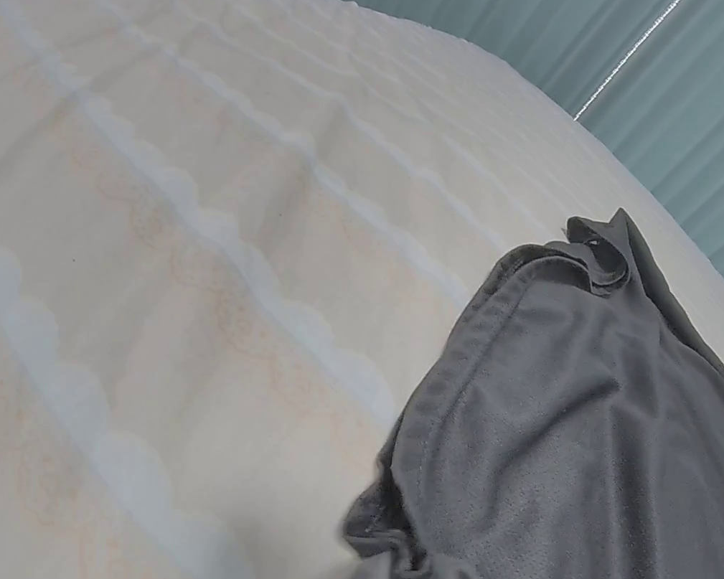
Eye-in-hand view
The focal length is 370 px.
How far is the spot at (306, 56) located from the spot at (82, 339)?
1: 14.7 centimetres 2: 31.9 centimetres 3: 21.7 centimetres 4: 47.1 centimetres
2
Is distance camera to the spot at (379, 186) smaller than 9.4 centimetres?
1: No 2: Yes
1
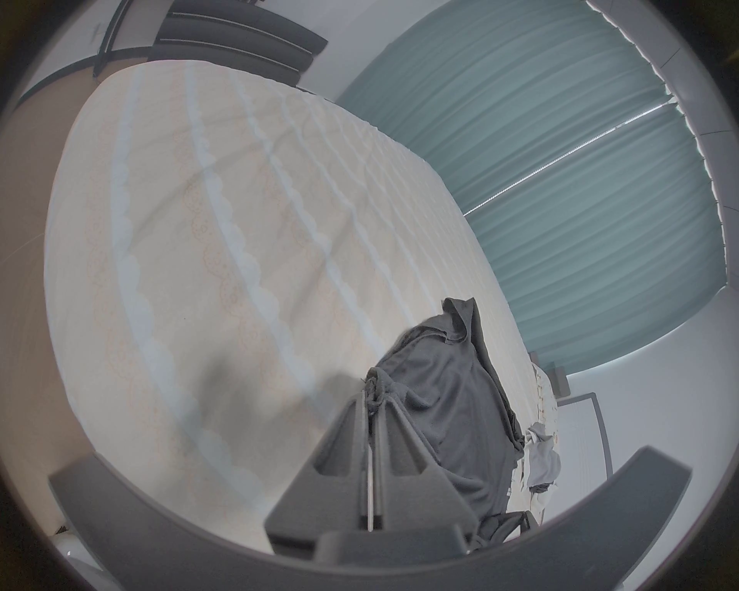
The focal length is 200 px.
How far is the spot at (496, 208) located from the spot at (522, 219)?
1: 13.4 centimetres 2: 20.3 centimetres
2
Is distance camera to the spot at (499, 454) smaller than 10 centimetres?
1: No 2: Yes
1
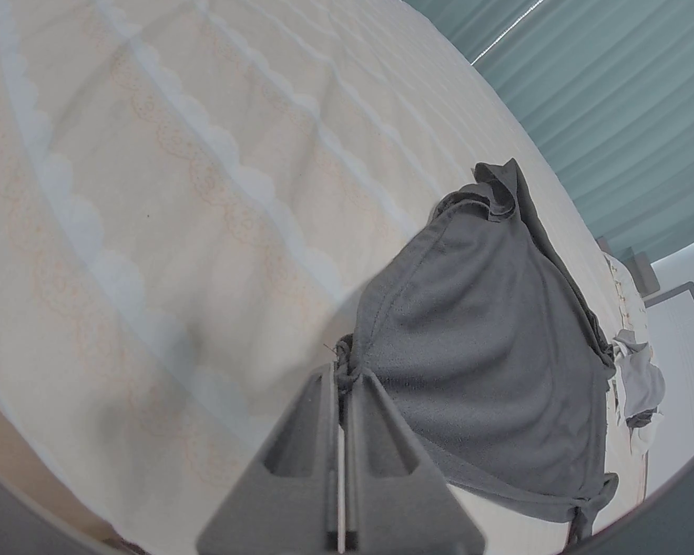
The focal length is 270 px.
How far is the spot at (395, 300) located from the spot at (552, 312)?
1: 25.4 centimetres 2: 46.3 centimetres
1
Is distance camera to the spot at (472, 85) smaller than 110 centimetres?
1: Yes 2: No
1
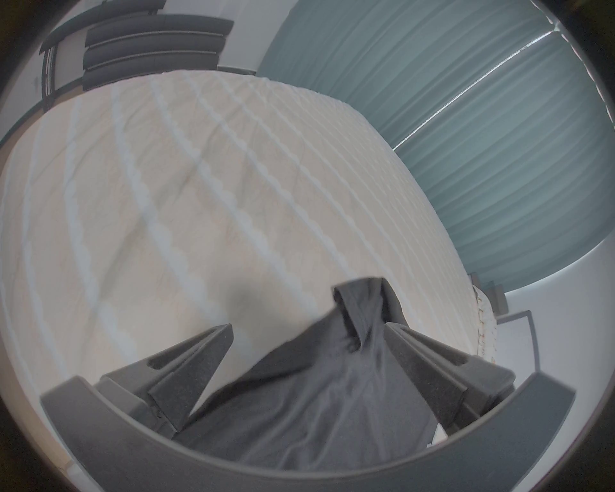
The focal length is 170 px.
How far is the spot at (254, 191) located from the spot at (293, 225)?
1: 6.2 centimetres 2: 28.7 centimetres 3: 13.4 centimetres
1
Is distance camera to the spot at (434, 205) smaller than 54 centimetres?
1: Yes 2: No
2
